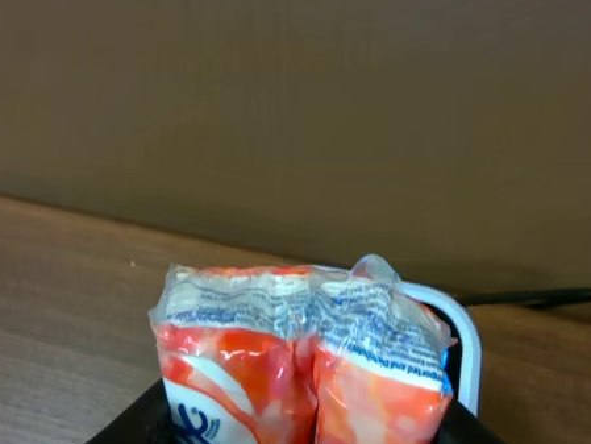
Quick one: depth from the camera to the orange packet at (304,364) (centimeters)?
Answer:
7.1 cm
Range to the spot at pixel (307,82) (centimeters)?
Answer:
21.4 cm
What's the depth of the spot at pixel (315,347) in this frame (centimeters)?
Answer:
7.1 cm
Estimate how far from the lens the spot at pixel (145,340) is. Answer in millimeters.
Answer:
258 mm
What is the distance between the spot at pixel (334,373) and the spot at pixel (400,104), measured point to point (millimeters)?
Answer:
167 mm
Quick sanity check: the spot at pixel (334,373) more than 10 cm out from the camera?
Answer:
Nope
